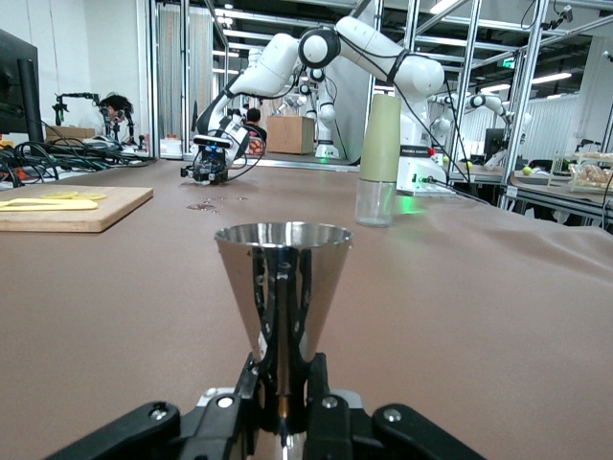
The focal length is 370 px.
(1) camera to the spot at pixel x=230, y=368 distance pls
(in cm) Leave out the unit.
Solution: 24.2
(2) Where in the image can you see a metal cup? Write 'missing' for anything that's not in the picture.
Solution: x=281, y=287
